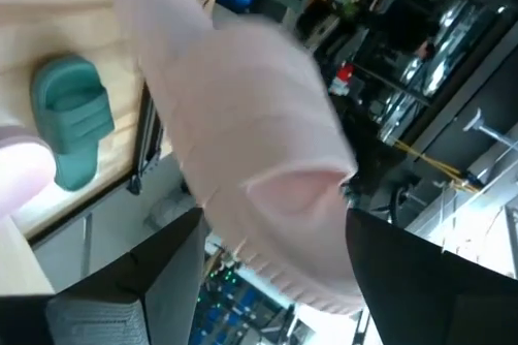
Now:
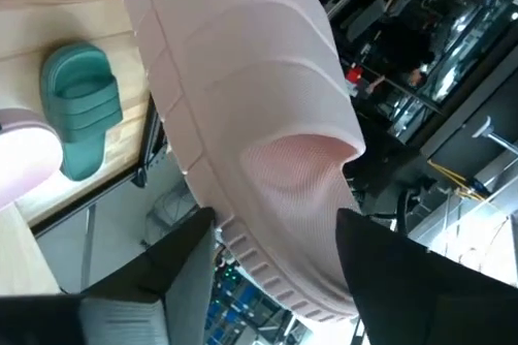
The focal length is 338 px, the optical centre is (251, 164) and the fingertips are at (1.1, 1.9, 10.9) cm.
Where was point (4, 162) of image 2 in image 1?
[0, 177]
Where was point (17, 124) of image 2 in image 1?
[10, 140]
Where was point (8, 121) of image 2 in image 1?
[1, 137]
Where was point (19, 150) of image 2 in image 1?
[13, 164]
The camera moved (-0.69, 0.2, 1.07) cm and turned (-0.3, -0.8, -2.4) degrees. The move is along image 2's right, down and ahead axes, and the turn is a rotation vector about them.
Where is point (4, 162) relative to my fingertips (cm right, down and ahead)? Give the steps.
In image 1: (0, 177)
Lens distortion: small
With the camera's turn undone = (0, 177) rotated by (0.3, 0.8, 2.4) degrees = (7, 165)
Disparity in x = 7 − 4 = 3 px, too small to triangulate
Depth by eye ≈ 24.7 cm
Right of the camera ≈ -18.3 cm
Down from the camera ≈ -0.1 cm
From the fingertips = (right, down, depth) − fingertips = (-18.3, -0.1, 24.7) − (1.1, 1.9, 10.9) = (-19.4, -2.0, 13.8) cm
If I closed now, would that point be between the fingertips? no
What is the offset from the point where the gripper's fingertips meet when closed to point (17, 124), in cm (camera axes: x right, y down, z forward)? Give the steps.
In image 1: (10, 140)
Lens distortion: small
With the camera's turn undone = (10, 140) rotated by (0.3, 0.8, 2.4) degrees = (18, 129)
Disparity in y = 129 − 124 = 5 px, too small to triangulate
Depth by eye ≈ 23.9 cm
Right of the camera ≈ -16.8 cm
Down from the camera ≈ -2.8 cm
From the fingertips = (right, down, depth) − fingertips = (-16.8, -2.8, 23.9) − (1.1, 1.9, 10.9) = (-17.9, -4.7, 13.0) cm
If I closed now, would that point be between the fingertips? no
